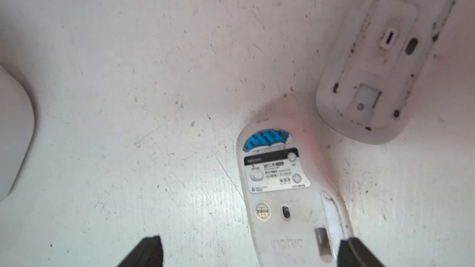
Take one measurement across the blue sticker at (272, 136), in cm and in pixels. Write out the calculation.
Real size ~ 2.9 cm
Edges: (245, 143), (288, 133)
Size in pixels = sqrt((288 - 245)**2 + (143 - 133)**2) = 44 px
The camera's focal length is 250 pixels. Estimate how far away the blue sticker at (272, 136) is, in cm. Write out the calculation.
Depth = focal length * real size / size in pixels = 250 * 2.9 / 44 = 16.5 cm
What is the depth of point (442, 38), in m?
0.128
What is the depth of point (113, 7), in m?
0.202
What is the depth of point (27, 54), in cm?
23.0
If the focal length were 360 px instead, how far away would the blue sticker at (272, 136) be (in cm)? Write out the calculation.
Depth = focal length * real size / size in pixels = 360 * 2.9 / 44 = 23.7 cm
